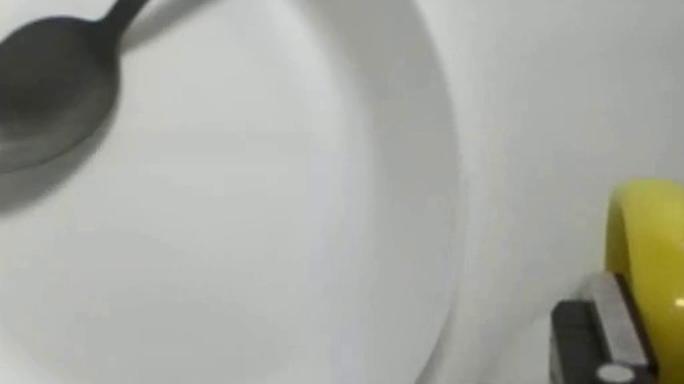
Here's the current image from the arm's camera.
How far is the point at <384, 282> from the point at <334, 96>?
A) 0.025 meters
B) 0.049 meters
B
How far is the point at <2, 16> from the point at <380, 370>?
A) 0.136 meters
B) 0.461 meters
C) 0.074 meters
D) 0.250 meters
A
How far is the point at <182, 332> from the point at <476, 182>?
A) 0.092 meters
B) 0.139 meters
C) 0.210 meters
A
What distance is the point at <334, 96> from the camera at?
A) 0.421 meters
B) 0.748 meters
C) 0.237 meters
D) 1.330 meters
C
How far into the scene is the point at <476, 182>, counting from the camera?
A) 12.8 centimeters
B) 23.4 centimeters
B
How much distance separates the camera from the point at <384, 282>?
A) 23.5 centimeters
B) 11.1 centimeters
A
